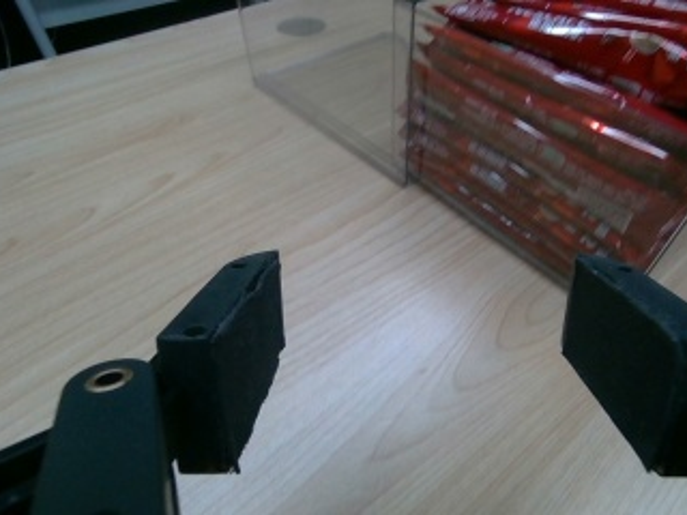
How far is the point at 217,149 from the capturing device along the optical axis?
330 mm

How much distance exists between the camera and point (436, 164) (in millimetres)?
267

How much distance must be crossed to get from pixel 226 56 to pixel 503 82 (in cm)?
30.8

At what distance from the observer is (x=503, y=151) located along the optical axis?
219 millimetres

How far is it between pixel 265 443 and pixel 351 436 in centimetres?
3.4

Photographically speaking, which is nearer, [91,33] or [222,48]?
[222,48]

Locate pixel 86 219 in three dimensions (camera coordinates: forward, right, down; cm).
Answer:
(28.4, -15.0, -2.2)

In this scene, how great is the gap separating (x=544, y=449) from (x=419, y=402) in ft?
0.170

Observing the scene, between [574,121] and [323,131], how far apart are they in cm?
19.3

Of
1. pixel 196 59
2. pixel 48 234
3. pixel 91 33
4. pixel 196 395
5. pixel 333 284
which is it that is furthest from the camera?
pixel 91 33

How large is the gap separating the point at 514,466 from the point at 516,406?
0.025 metres

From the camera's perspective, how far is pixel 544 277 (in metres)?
0.237

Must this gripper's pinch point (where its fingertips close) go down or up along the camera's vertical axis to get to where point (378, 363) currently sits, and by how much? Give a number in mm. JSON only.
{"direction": "down", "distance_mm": 41}

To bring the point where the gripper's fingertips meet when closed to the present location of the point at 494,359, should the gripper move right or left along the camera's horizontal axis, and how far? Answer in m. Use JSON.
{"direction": "right", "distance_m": 0.049}

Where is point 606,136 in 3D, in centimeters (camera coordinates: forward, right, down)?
(17.5, 10.4, -4.8)

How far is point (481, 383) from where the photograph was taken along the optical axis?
19.8cm

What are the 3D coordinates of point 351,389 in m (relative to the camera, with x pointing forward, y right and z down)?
(0.200, 0.004, 0.057)

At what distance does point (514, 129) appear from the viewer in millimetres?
206

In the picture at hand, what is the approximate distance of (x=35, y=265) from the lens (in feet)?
0.851

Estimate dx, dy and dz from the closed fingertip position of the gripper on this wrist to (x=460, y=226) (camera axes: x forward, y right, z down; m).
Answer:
(0.154, 0.049, -0.025)

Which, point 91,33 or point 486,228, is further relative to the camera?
point 91,33

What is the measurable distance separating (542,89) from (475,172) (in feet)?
0.189

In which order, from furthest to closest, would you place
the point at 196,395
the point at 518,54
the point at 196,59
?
the point at 196,59 → the point at 518,54 → the point at 196,395

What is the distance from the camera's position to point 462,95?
223mm

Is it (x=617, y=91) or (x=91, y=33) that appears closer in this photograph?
(x=617, y=91)

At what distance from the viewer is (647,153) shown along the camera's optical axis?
165mm

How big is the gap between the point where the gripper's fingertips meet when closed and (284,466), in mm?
108
